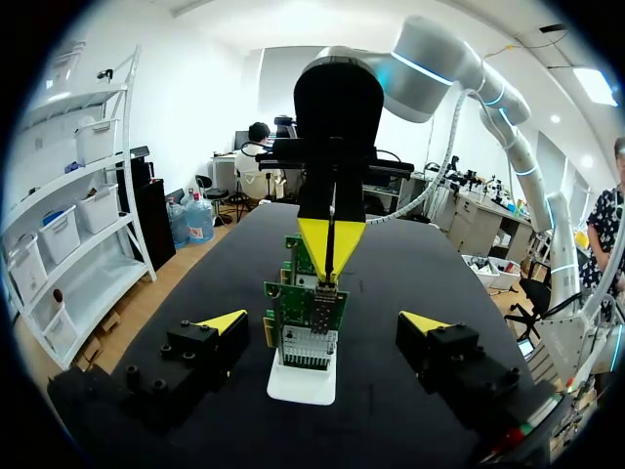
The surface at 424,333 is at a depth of 3 in.
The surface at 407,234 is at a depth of 25 in.
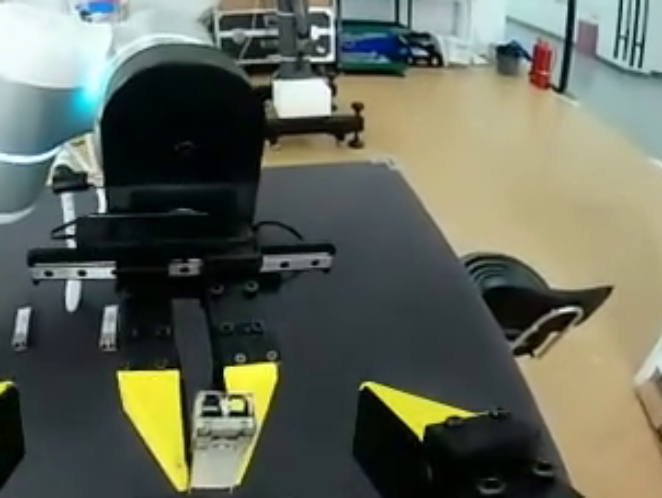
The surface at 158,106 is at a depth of 6 in.
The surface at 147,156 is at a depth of 7 in.
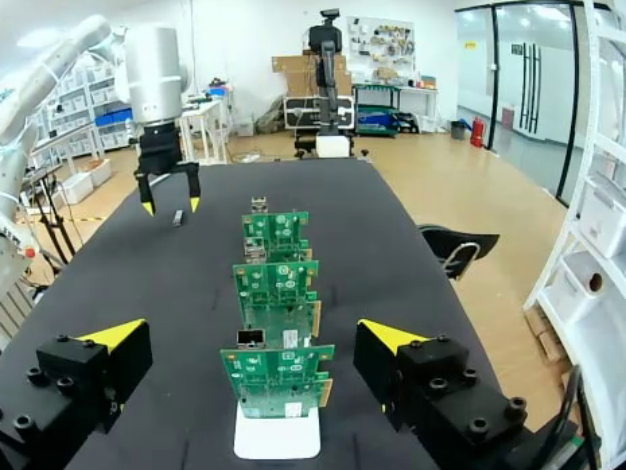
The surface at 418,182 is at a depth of 102 in.
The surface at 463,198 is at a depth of 91 in.
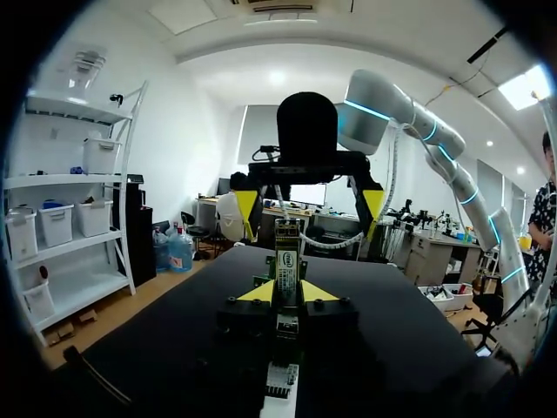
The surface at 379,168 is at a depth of 112 in.
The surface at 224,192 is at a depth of 128 in.
